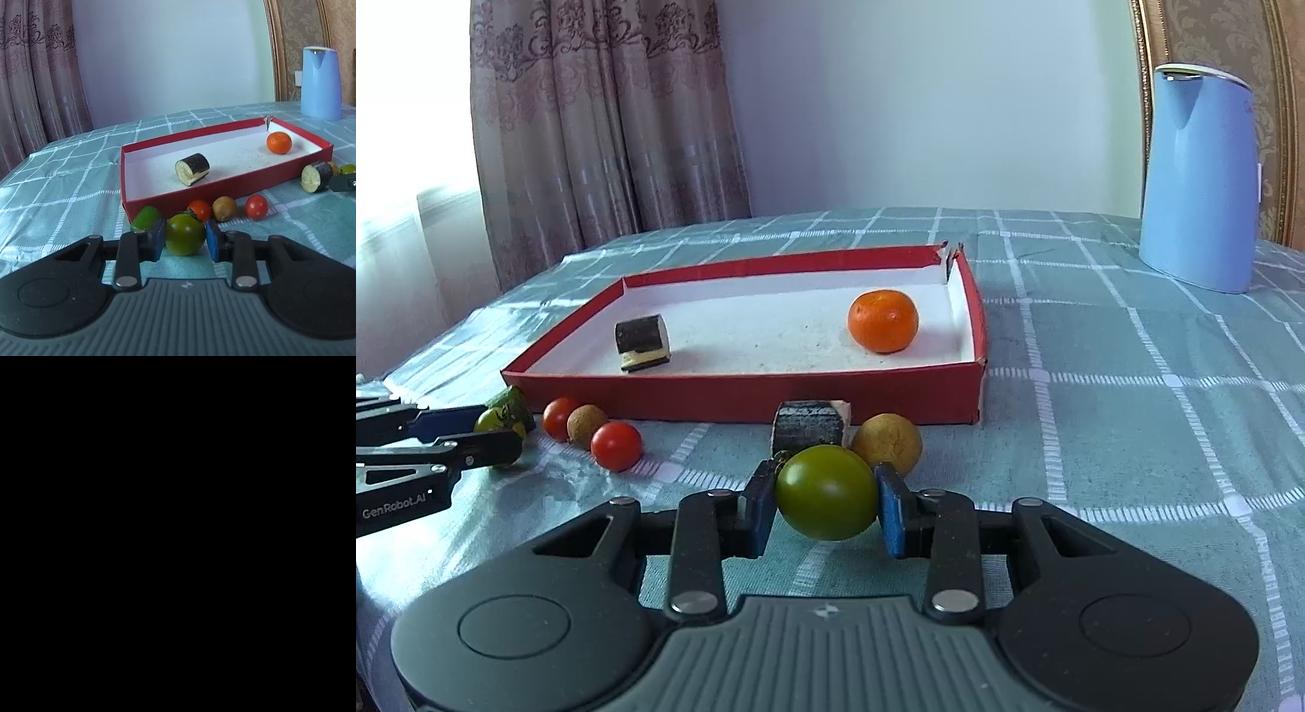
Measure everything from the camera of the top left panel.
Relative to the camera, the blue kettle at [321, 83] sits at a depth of 45cm.
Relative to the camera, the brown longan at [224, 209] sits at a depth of 20cm.
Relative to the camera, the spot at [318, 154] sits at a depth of 24cm.
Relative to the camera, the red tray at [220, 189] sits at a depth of 22cm.
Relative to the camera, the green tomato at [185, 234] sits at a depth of 15cm.
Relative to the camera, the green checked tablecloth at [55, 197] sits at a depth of 30cm.
